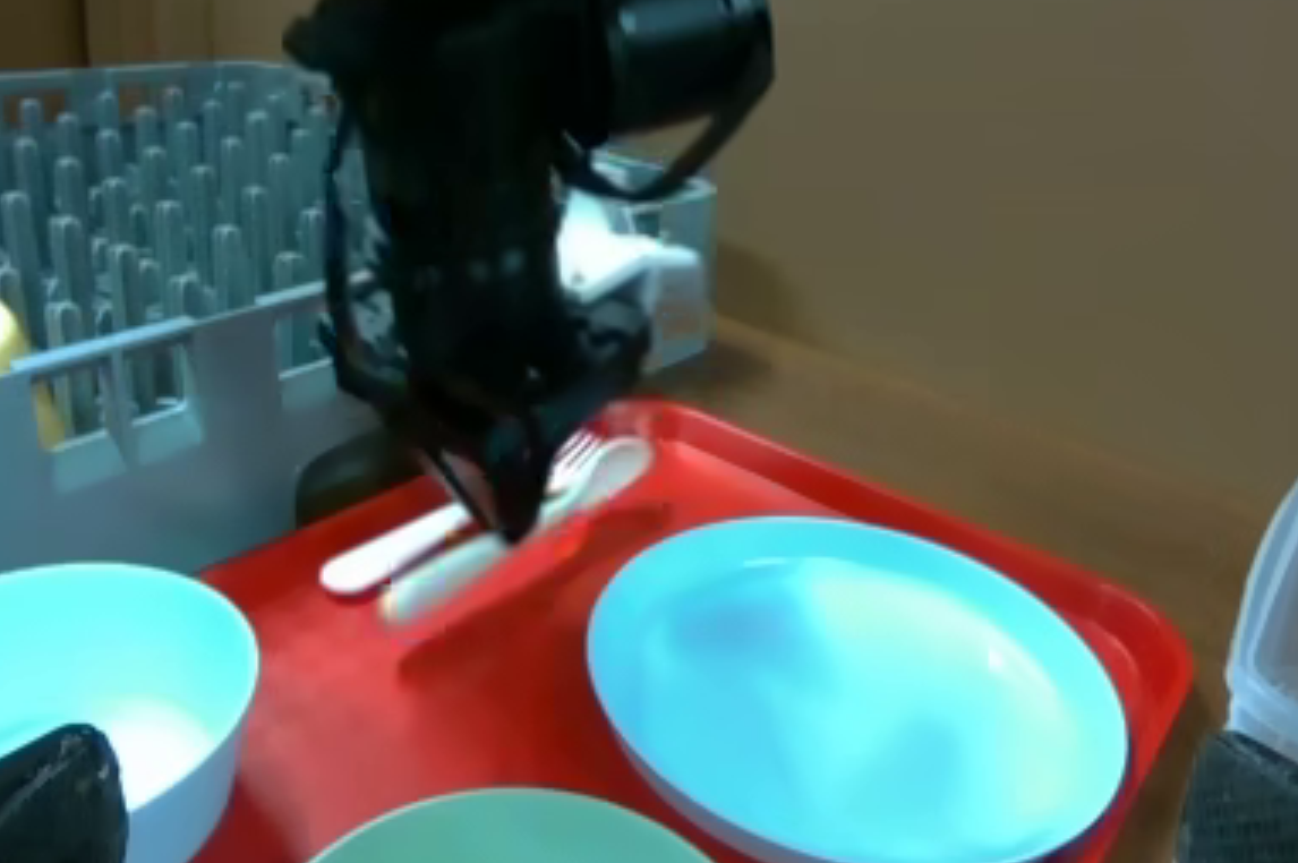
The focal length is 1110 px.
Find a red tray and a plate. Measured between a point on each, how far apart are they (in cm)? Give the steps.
Red tray: pixel (395, 721), depth ≈ 36.4 cm
Plate: pixel (854, 698), depth ≈ 39.2 cm
Gap in the image plane ≈ 15.7 cm
Depth gap = 39.2 - 36.4 = 2.8 cm
Distance = sqrt(gap in the image plane^2 + depth gap^2) = sqrt(15.7^2 + 2.8^2) = 15.9 cm
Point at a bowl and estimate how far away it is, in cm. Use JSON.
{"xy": [107, 647], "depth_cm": 34.5}
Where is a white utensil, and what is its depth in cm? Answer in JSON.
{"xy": [620, 463], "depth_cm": 50.1}
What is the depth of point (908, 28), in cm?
62.0
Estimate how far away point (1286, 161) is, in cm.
52.6
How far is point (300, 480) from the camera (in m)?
0.46
